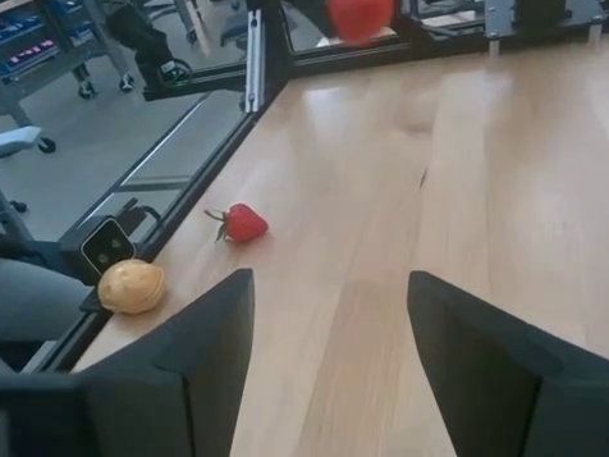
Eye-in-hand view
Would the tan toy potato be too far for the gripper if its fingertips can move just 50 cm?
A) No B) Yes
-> A
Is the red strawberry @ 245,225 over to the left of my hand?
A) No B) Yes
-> B
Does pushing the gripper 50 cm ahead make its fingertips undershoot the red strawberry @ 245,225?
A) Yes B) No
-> B
